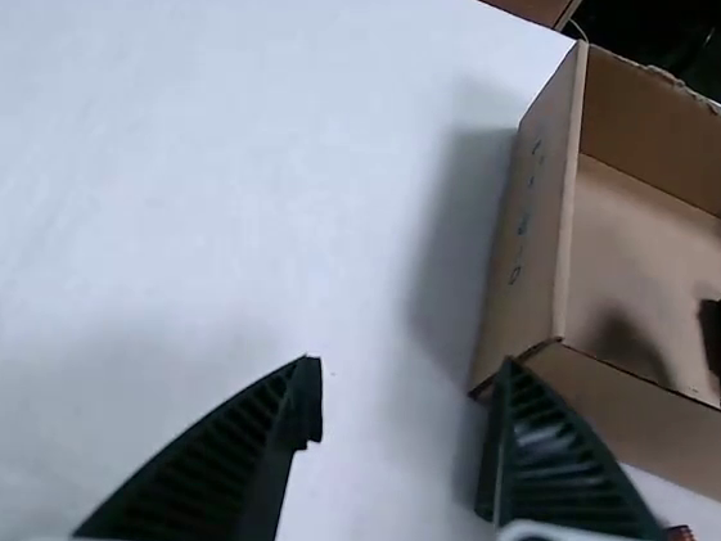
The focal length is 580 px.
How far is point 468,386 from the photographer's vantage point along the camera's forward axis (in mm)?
200

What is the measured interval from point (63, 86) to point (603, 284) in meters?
0.217

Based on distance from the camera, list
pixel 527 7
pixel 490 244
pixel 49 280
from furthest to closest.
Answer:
pixel 527 7 → pixel 490 244 → pixel 49 280

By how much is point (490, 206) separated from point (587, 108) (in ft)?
0.208

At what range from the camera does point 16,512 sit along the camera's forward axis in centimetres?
13.9

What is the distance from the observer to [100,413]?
15.5cm

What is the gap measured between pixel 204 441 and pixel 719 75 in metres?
1.426

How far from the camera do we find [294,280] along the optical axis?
19.4 centimetres

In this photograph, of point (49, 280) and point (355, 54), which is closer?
point (49, 280)

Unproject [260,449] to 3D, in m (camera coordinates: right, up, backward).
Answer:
(-0.017, -0.030, -0.099)

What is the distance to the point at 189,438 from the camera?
0.098m

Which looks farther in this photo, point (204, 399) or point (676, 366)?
point (676, 366)

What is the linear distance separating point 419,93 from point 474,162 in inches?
1.57

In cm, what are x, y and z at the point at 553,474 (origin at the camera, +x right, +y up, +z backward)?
(2.9, -3.1, -9.0)

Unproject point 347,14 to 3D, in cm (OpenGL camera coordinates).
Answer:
(-0.6, 11.5, -26.4)

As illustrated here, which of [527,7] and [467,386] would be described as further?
[527,7]

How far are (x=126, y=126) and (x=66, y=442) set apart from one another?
0.106m

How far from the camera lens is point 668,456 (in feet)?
0.654

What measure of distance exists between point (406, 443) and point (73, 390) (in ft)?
0.322

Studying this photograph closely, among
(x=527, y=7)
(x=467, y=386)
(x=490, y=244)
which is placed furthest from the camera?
(x=527, y=7)

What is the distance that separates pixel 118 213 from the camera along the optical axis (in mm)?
182

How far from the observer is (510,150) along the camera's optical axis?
262 mm

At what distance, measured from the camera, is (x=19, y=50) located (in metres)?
0.196
